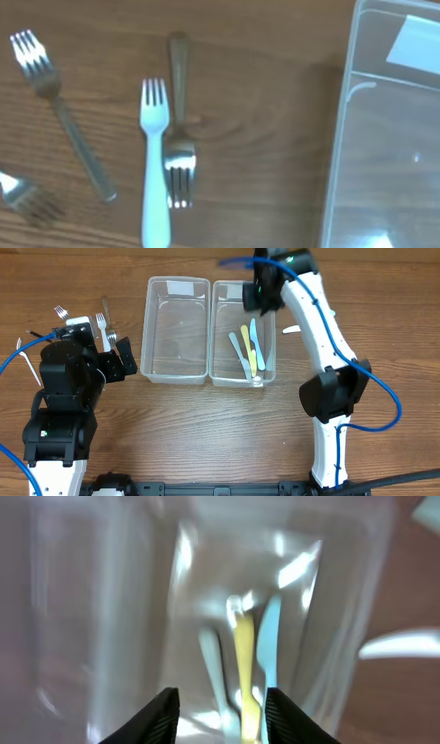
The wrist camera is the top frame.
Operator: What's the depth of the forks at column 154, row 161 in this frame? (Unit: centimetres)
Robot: About 41.6 cm.
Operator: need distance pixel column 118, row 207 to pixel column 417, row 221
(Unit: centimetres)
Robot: Close to 25.3 cm.
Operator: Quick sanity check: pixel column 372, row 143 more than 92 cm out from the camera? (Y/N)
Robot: N
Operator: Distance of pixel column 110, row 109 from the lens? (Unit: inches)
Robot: I'd say 17.7 in.
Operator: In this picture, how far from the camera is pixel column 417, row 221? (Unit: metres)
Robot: Estimated at 0.393 m.
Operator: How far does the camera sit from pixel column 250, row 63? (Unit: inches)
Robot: The camera is 18.9 in from pixel column 250, row 63.
